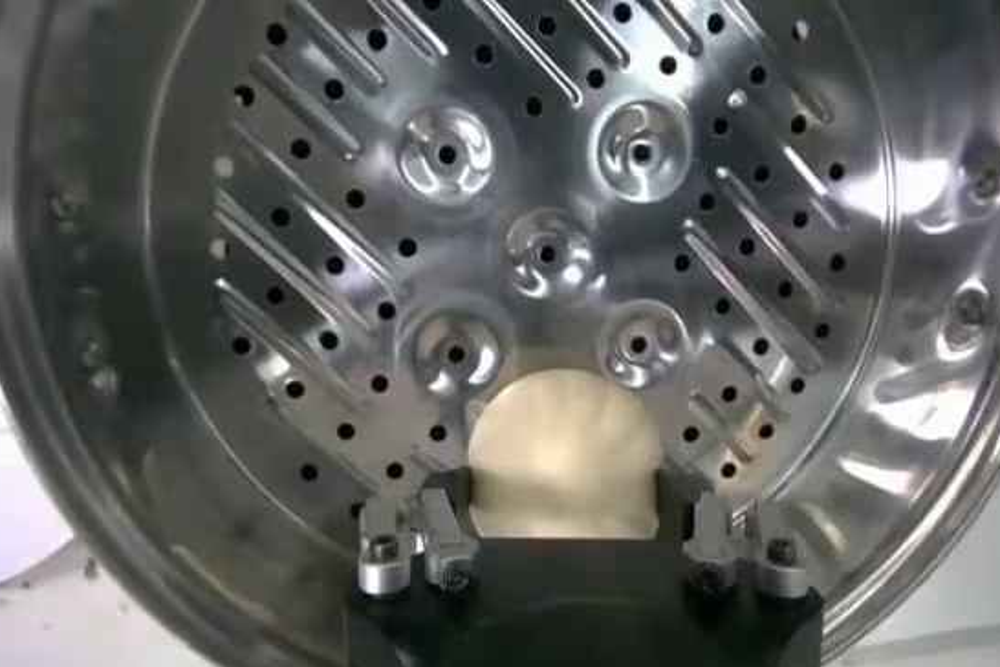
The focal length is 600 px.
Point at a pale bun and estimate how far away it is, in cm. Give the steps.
Position in the image: (561, 459)
Edge pixels: (469, 453), (662, 453)
Size in the image = 662 - 469 = 193 px
Real size: about 7.5 cm
Depth = focal length * real size / size in the image = 600 * 7.5 / 193 = 23.3 cm
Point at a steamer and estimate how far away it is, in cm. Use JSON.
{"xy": [306, 275], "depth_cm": 21.6}
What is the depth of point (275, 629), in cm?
17.4
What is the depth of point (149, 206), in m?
0.192
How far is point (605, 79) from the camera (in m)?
0.216
